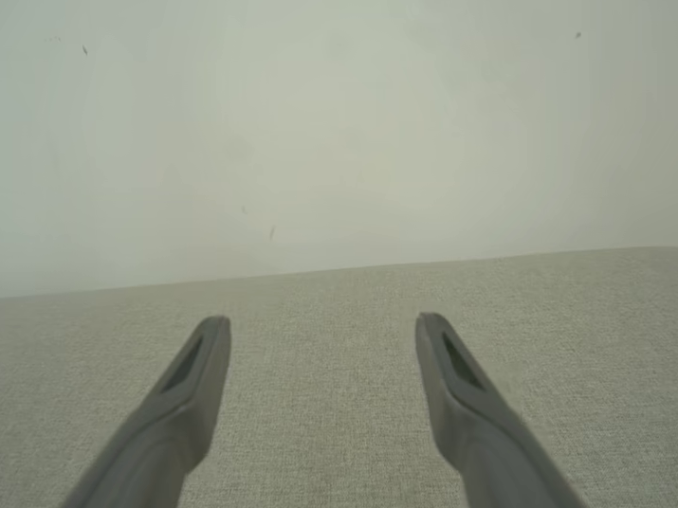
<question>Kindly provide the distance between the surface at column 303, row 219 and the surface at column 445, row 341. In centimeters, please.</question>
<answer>54.9</answer>
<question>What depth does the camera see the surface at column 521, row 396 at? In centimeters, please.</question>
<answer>26.5</answer>
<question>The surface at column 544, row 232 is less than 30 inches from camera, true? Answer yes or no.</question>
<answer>Yes</answer>
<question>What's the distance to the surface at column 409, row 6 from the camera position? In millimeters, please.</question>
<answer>555</answer>
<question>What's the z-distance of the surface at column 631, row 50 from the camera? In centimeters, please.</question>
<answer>55.1</answer>
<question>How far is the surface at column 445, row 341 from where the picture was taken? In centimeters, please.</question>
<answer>9.7</answer>
